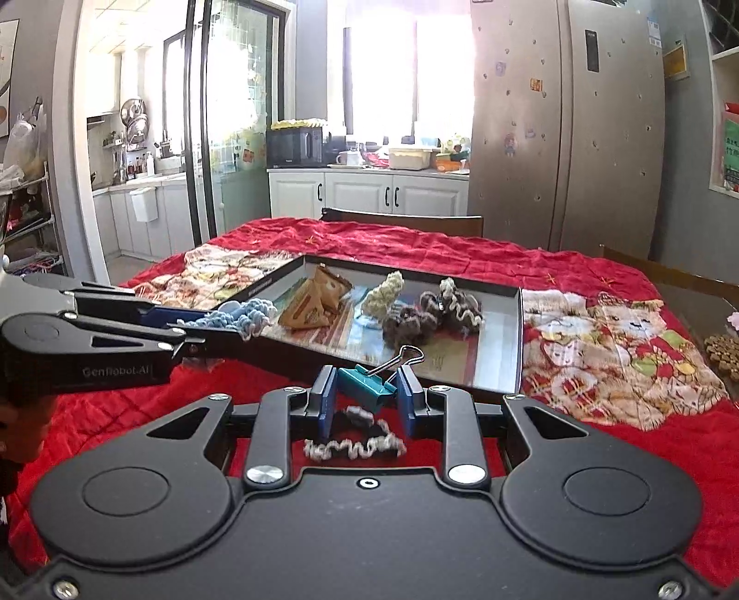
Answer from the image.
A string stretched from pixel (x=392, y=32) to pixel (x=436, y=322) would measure 2.45 m.
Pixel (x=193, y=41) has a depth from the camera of 1.43 m.
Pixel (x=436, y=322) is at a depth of 0.36 m.
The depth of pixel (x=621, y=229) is 1.20 m.
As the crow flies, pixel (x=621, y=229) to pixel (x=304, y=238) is 1.35 m.
